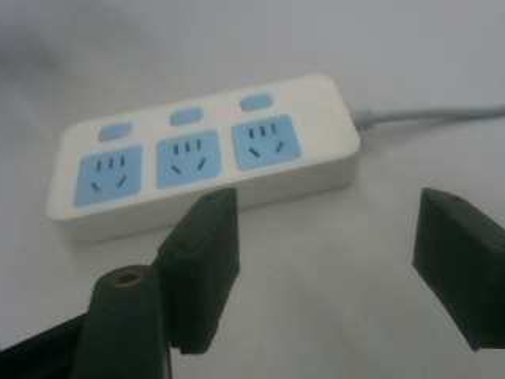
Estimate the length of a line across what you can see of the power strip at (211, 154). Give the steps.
Real span: about 16.3 cm
Edge pixels: (51, 189), (350, 124)
Apparent span = sqrt((350 - 51)^2 + (189 - 124)^2) = 306 px
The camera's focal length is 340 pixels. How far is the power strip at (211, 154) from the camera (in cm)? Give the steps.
Distance from the camera = focal length * real span / apparent span = 340 * 16.3 / 306 = 18.1 cm
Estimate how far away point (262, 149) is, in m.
0.184
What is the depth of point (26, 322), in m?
0.169
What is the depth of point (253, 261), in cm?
18.1
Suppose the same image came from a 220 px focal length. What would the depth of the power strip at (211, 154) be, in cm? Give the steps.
Distance from the camera = focal length * real span / apparent span = 220 * 16.3 / 306 = 11.7 cm
